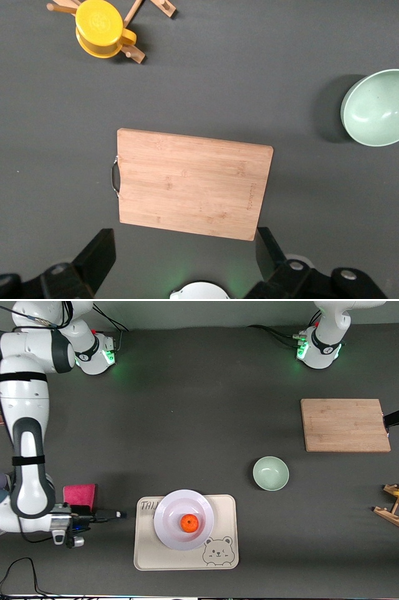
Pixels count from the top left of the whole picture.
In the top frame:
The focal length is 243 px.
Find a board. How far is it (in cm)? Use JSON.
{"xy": [192, 183], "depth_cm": 53.9}
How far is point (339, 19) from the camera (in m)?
0.42
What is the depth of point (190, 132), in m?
0.51
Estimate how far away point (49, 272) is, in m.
0.10
